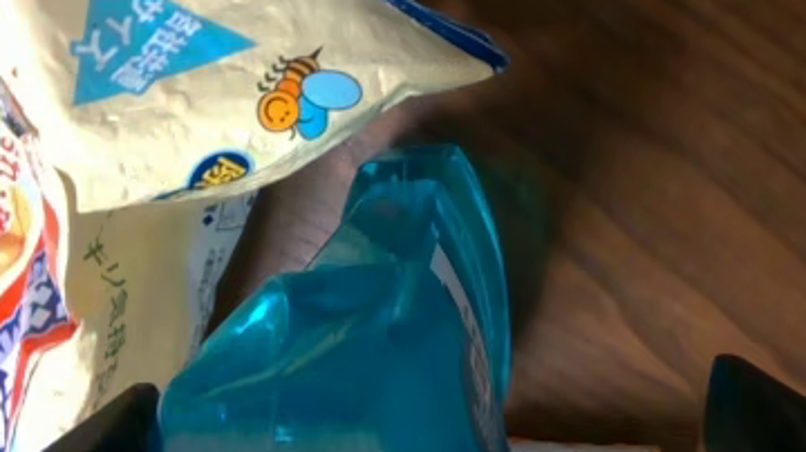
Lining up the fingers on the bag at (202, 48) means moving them 4 centimeters left and 4 centimeters up.
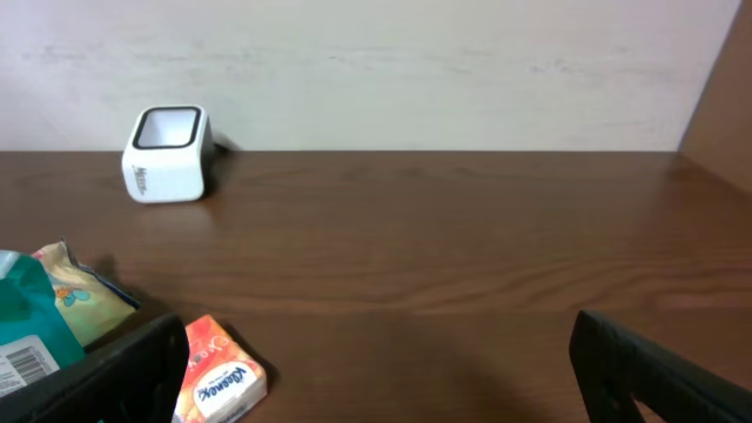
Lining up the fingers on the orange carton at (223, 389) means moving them 9 centimeters left and 12 centimeters down.
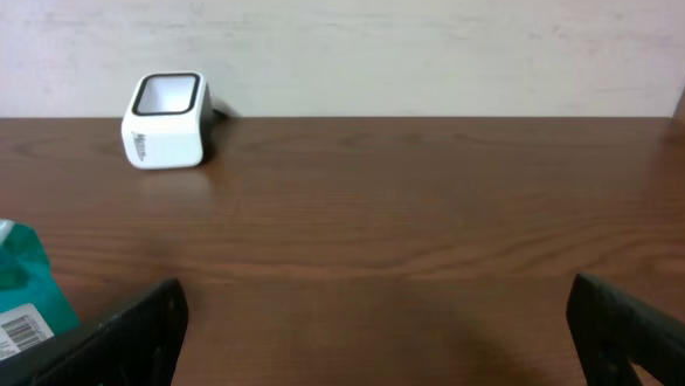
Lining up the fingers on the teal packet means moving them 16 centimeters left and 7 centimeters down.
